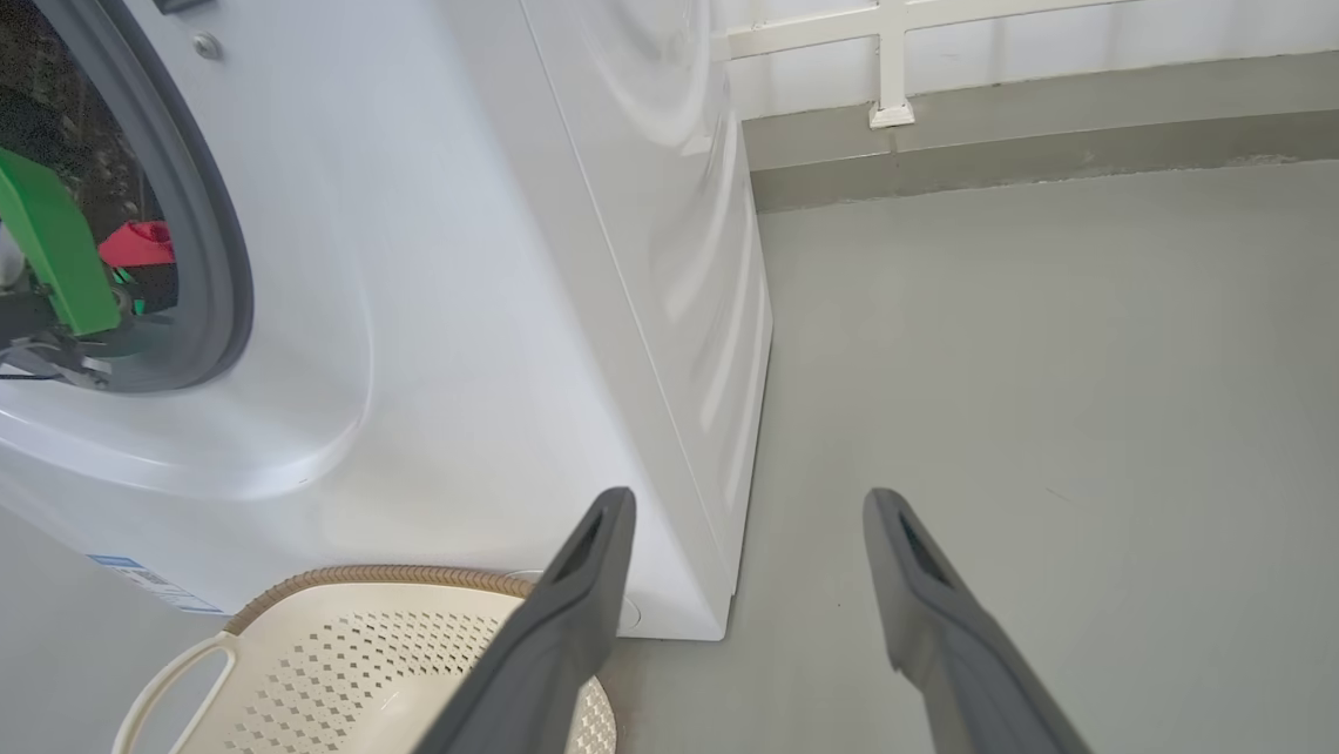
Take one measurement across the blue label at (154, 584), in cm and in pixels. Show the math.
Real size: about 10.8 cm
Opposite edges: (101, 554), (208, 614)
Size in pixels = sqrt((208 - 101)^2 + (614 - 554)^2) = 123 px
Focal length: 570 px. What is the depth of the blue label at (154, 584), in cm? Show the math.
Distance = focal length * real size / size in pixels = 570 * 10.8 / 123 = 50.0 cm
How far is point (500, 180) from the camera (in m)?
0.19
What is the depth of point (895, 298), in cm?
72.9
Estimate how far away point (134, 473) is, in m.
0.39
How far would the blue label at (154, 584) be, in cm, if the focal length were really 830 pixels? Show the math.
Distance = focal length * real size / size in pixels = 830 * 10.8 / 123 = 72.9 cm
